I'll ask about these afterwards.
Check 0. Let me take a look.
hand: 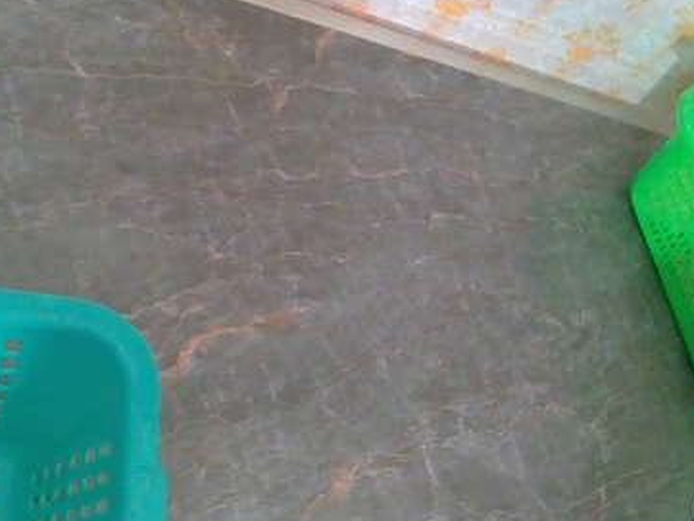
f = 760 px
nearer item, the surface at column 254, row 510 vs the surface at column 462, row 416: the surface at column 254, row 510
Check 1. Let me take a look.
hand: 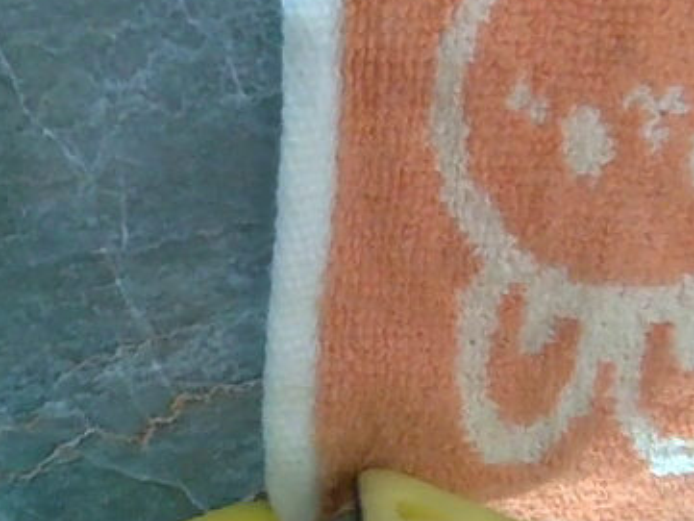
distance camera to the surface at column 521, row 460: 9.3 cm
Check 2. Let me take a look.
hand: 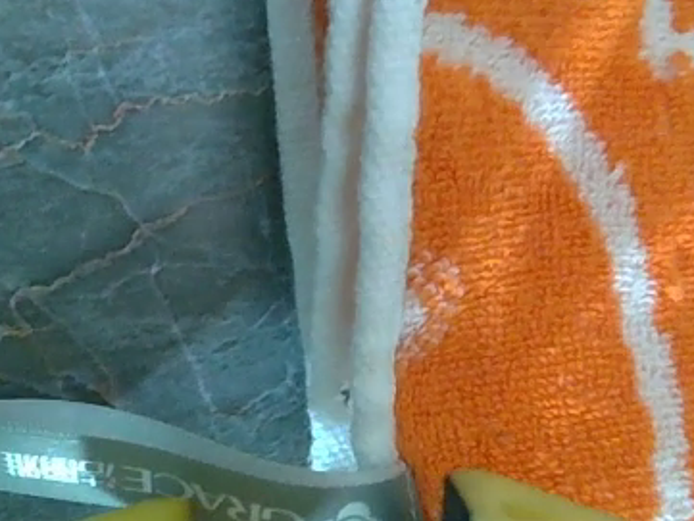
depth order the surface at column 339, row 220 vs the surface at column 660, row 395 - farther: the surface at column 660, row 395
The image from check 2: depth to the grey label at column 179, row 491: 9.0 cm
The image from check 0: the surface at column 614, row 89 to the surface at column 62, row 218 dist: 55.4 cm
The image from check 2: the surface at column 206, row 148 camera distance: 10.1 cm
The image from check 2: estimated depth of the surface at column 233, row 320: 10.7 cm
